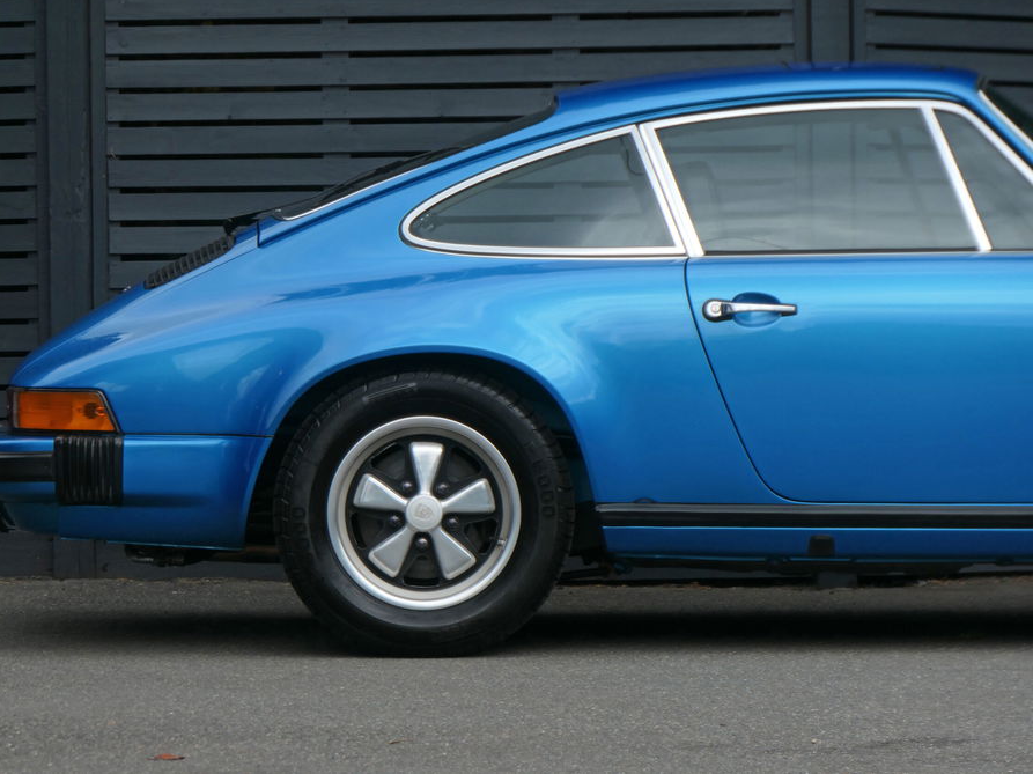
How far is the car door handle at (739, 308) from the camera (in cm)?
1209.0
